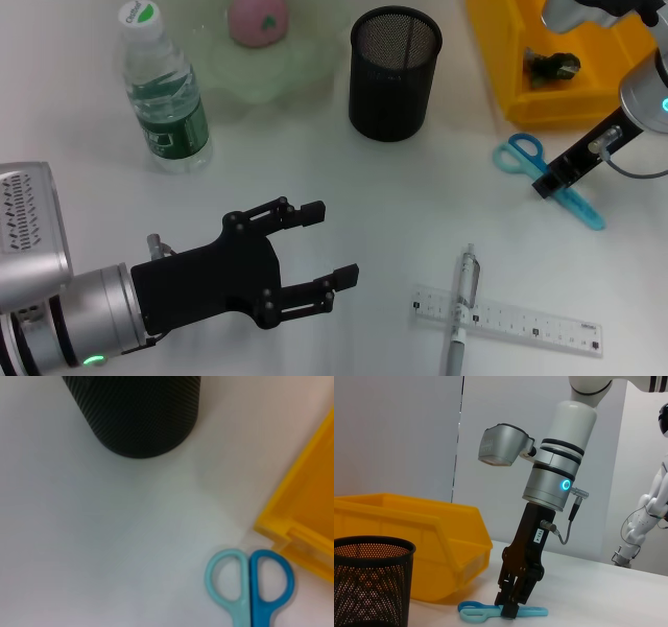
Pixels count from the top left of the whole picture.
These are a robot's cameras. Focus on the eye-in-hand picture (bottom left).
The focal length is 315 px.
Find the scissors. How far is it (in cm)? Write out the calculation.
Position in the image: (250, 584)
Edges: (206, 587), (294, 587)
Apparent size = 294 − 206 = 88 px
True size ≈ 5.0 cm
Distance = focal length × true size / apparent size = 315 × 5.0 / 88 = 17.9 cm
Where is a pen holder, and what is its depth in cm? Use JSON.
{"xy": [135, 412], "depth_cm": 17.1}
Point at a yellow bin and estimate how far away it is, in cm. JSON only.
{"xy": [308, 517], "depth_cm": 19.4}
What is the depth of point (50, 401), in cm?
23.3
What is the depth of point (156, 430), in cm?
19.2
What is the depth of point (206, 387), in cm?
22.9
